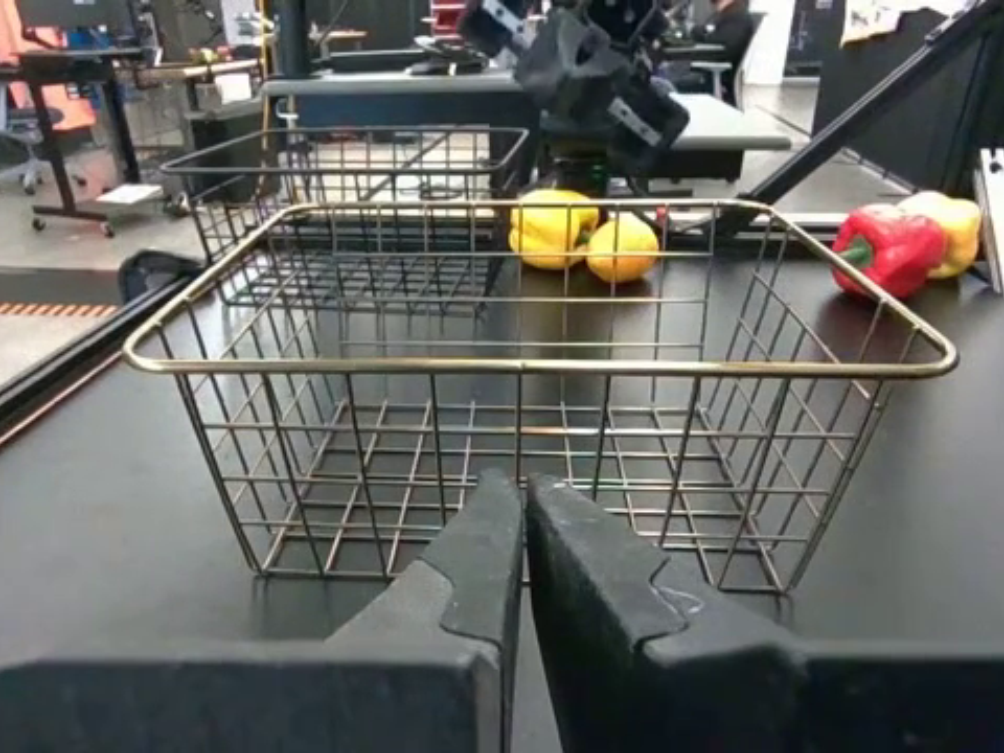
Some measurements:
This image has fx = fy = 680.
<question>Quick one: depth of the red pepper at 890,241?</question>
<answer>Around 56.0 cm</answer>
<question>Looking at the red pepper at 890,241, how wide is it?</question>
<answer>Around 8.2 cm</answer>
